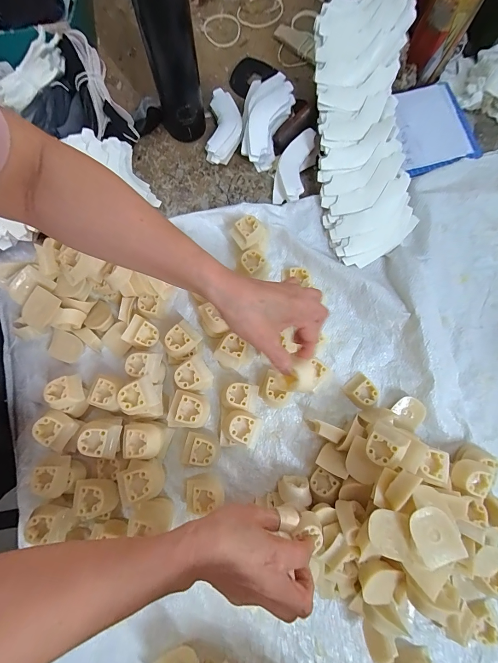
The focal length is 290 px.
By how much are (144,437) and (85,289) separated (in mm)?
216

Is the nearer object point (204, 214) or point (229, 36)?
point (204, 214)

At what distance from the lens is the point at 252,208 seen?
44.6 cm

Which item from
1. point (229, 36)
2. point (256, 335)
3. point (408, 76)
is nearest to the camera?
point (256, 335)

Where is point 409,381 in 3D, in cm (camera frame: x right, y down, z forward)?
(22.1, 6.9, 40.5)

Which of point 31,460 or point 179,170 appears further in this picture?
point 179,170

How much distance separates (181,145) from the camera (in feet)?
1.607

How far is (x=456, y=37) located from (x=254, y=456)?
2.287ft

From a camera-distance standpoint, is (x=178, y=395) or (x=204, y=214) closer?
(x=178, y=395)

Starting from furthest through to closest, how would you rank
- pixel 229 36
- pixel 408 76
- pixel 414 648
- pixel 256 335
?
pixel 229 36 → pixel 408 76 → pixel 414 648 → pixel 256 335

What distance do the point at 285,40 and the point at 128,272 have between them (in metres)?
0.516

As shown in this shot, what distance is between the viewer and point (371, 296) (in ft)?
1.372

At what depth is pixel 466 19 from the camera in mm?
427

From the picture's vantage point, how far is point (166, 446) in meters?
0.377

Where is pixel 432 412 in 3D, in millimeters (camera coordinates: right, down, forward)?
(246, 109, 394)

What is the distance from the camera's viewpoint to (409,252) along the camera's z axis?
433mm

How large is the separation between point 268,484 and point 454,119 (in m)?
0.641

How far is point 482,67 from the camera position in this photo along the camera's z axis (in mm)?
502

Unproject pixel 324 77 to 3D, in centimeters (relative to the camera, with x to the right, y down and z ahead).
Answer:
(11.0, -36.9, 42.7)

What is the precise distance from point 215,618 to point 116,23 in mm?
946

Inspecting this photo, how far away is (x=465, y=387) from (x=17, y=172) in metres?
0.559

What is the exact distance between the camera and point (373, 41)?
1.328 ft

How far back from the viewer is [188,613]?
0.351m
